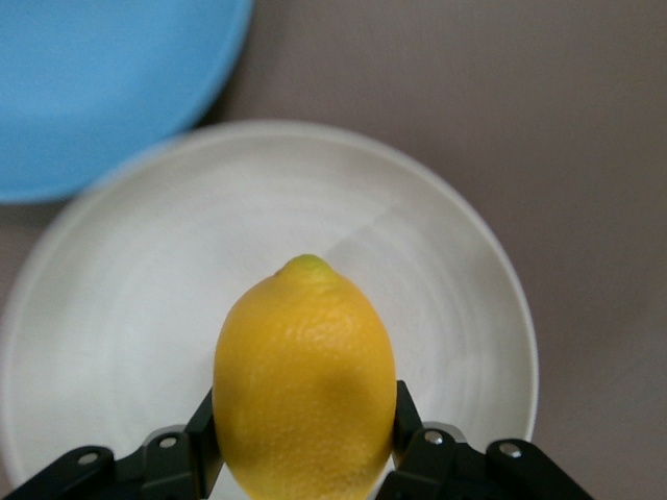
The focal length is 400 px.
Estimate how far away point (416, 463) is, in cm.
10.0
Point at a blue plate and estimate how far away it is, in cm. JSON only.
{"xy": [102, 78], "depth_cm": 17.4}
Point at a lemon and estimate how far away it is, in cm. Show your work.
Pixel: (304, 374)
Opposite edges: (214, 377), (395, 377)
Apparent size = 395 - 214 = 181 px
Physical size ≈ 5.6 cm
Distance from the camera = focal length · physical size / apparent size = 400 · 5.6 / 181 = 12.4 cm
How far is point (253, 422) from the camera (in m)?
0.113
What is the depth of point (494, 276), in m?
0.192
